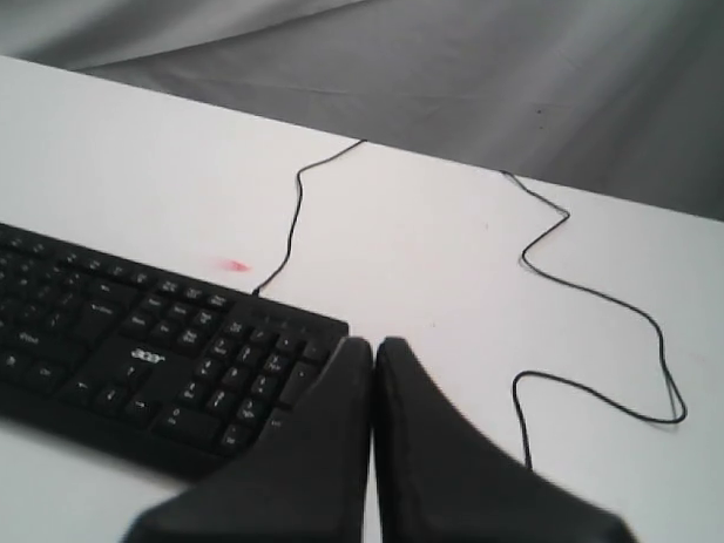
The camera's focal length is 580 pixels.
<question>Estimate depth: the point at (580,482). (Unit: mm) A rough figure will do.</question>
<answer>approx. 364 millimeters</answer>
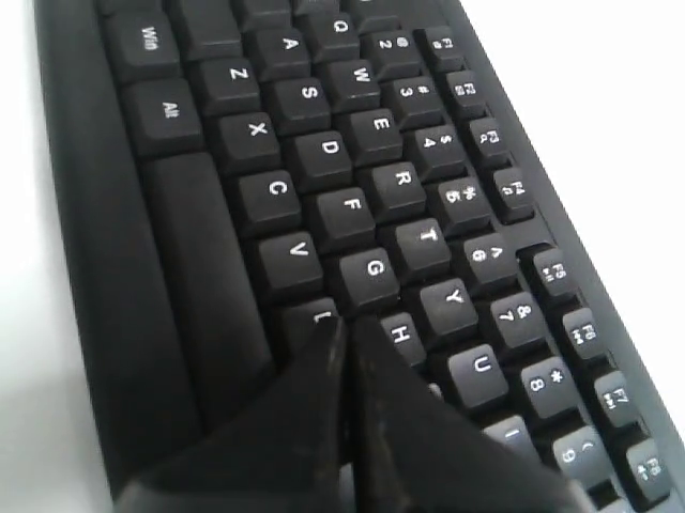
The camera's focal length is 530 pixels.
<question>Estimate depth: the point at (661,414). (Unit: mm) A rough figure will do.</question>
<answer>approx. 154 millimeters</answer>
